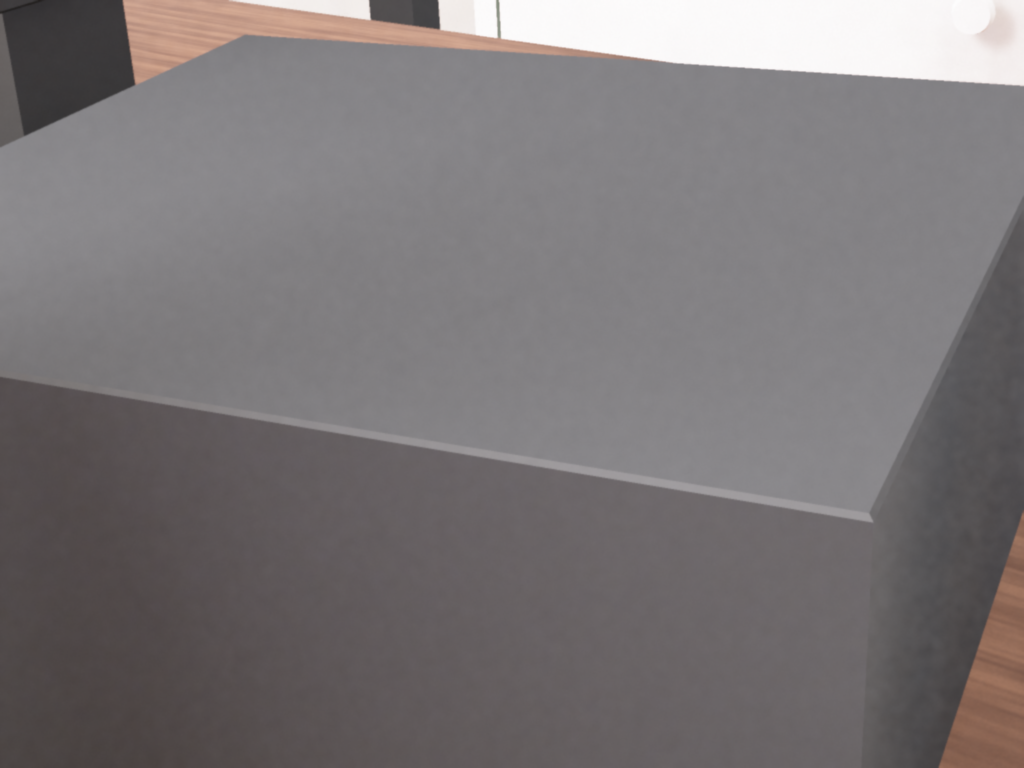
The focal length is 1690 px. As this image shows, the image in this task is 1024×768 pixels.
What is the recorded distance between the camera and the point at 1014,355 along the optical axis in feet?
1.10

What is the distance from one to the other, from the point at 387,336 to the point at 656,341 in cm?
4.4

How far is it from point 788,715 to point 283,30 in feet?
2.22

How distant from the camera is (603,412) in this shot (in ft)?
0.81

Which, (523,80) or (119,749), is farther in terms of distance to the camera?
(523,80)

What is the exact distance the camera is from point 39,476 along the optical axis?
0.28 m

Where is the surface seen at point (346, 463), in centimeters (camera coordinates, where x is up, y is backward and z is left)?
(-1.2, -24.8, 2.4)

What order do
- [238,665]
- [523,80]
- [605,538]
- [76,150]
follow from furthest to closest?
1. [523,80]
2. [76,150]
3. [238,665]
4. [605,538]

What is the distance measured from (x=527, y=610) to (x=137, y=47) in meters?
0.65

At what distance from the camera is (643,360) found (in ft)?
0.86

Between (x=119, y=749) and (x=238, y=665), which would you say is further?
(x=119, y=749)

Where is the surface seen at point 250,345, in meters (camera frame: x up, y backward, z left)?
(0.006, -0.274, 0.042)

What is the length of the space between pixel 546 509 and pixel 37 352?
0.09 m

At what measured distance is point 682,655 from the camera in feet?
0.78

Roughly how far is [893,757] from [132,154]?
0.21m

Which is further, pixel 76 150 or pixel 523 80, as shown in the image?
pixel 523 80

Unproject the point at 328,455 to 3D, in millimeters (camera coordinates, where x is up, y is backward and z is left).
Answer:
(-10, -249, 27)

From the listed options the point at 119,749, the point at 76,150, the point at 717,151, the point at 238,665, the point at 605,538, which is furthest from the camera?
the point at 76,150

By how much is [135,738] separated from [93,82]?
0.35m

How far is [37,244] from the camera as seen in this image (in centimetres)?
32.2

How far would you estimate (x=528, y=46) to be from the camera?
803 millimetres

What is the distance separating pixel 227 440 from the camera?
10.06 inches

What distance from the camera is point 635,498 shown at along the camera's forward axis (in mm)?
230
